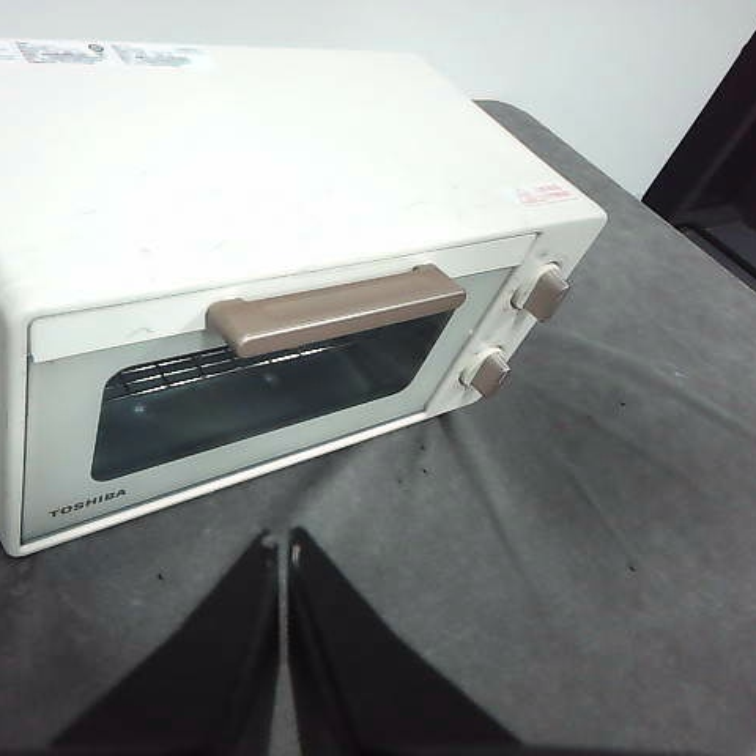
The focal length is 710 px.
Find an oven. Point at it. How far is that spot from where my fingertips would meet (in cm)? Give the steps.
Where the fingertips would meet: pixel (290, 550), depth ≈ 12.3 cm
Oven: pixel (243, 268), depth ≈ 30.2 cm
Forward = object depth − fingertip depth = 30.2 − 12.3 = 17.9 cm
Right of the fingertips ≈ -1.8 cm
Down from the fingertips ≈ -7.6 cm
Total distance = √(forward² + right² + down²) = √(17.9² + (-1.8)² + (-7.6)²) = 19.5 cm
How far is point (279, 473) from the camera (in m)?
0.493
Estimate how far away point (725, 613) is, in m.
0.518
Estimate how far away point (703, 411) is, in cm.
68.7
